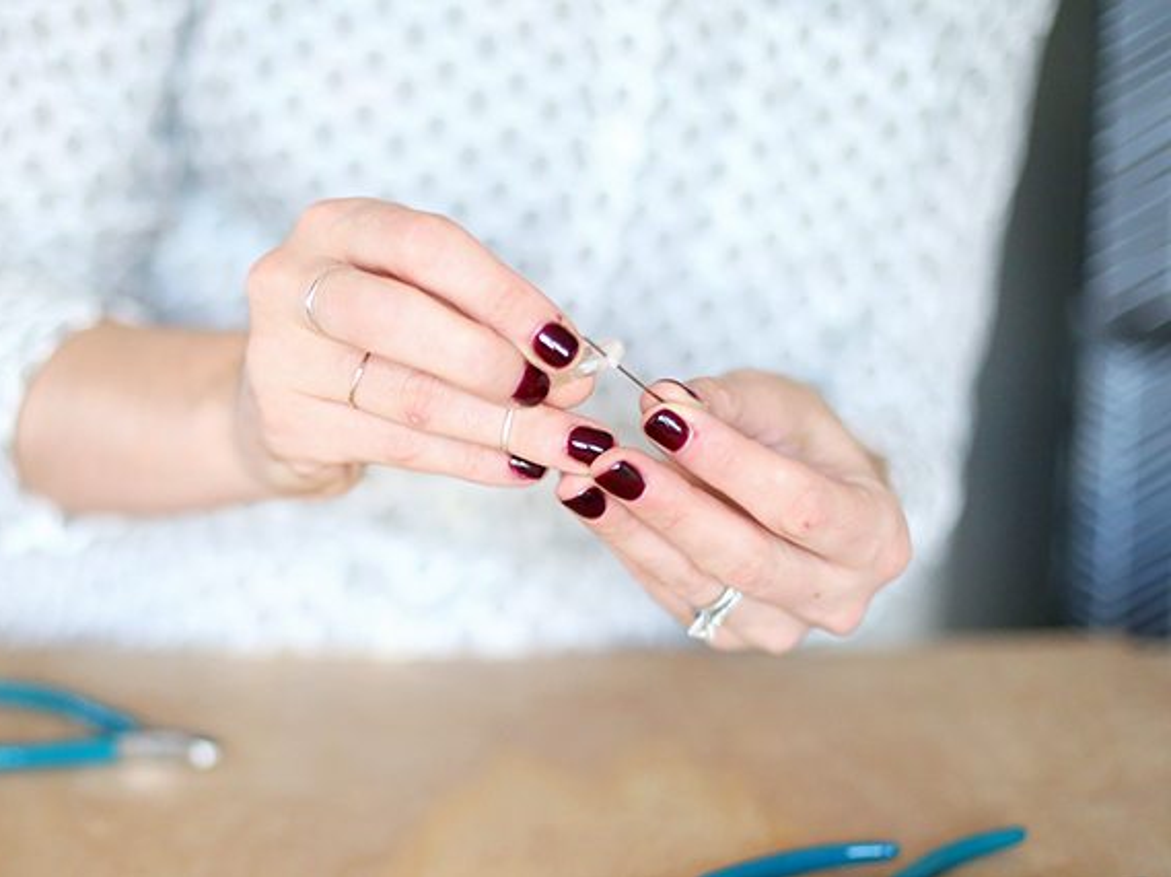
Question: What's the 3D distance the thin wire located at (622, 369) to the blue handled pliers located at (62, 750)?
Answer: 229 mm

